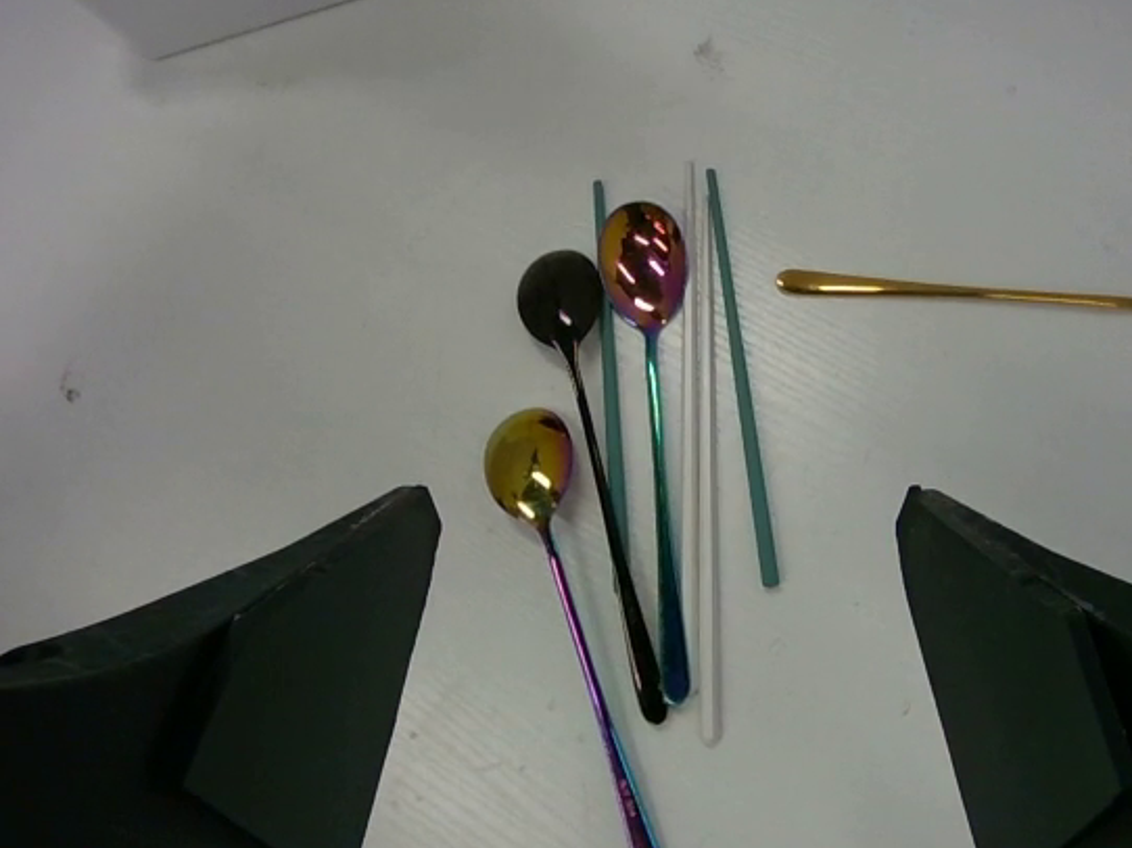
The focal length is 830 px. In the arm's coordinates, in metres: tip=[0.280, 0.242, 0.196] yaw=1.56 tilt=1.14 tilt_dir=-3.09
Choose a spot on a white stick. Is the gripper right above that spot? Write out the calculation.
White stick: pixel (706, 583)
Where the gripper would land: (738, 572)
Gap right in the image ≈ -0.012 m
Gap up in the image ≈ -0.004 m
Image right, in the arm's axes = (cos(yaw), sin(yaw)) = (cos(1.56), sin(1.56)) = (0.011, 1.000)
Image up, in the arm's axes = (-sin(yaw), cos(yaw)) = (-1.000, 0.011)
Move = gap right × image right + gap up × image up = -0.012 × (0.011, 1.000) + (-0.004) × (-1.000, 0.011) = (0.004, -0.012) m
New position = tip + move = (0.280, 0.242) + (0.004, -0.012) = (0.284, 0.230) m
Distance to move = √(0.004² + (-0.012)²) = 0.013 m
Lined up (within 0.02 m)? 0.013 < 0.02, so yes
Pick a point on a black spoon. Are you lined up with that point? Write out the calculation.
Black spoon: pixel (558, 299)
Where the gripper would land: (738, 572)
Gap right in the image ≈ -0.073 m
Gap up in the image ≈ 0.116 m
Image right, in the arm's axes = (cos(yaw), sin(yaw)) = (cos(1.56), sin(1.56)) = (0.011, 1.000)
Image up, in the arm's axes = (-sin(yaw), cos(yaw)) = (-1.000, 0.011)
Move = gap right × image right + gap up × image up = -0.073 × (0.011, 1.000) + 0.116 × (-1.000, 0.011) = (-0.117, -0.072) m
New position = tip + move = (0.280, 0.242) + (-0.117, -0.072) = (0.163, 0.170) m
Distance to move = √((-0.117)² + (-0.072)²) = 0.137 m
Lined up (within 0.02 m)? 0.137 ≥ 0.02, so no
